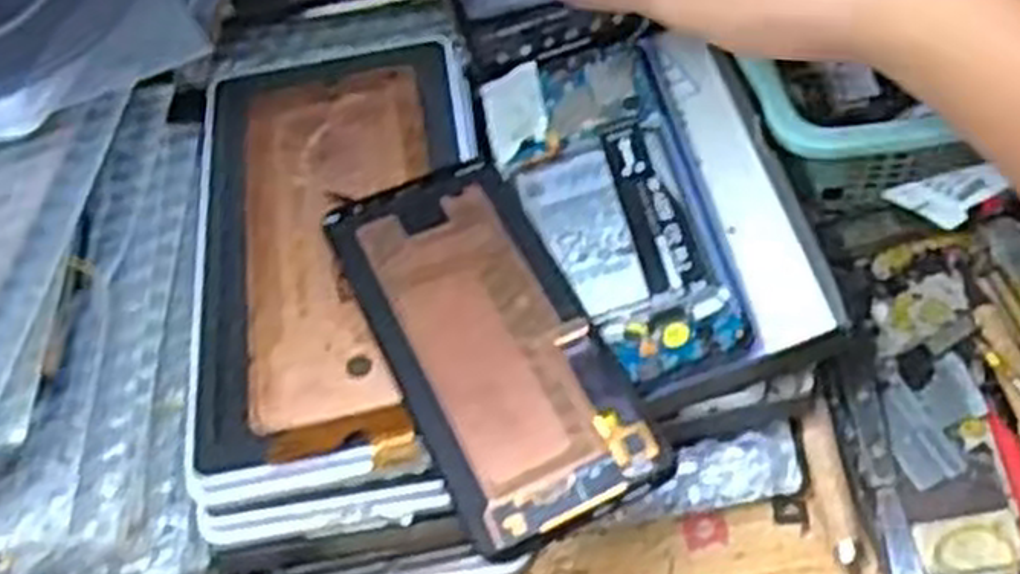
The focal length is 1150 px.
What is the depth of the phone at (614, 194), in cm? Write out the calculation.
Opposite edges: (549, 58), (684, 372)
Actual span across the view ≈ 12.7 cm
Apparent span = √((684 − 549)² + (372 − 58)²) = 342 px
Depth = focal length × actual span / apparent span = 1150 × 12.7 / 342 = 42.7 cm
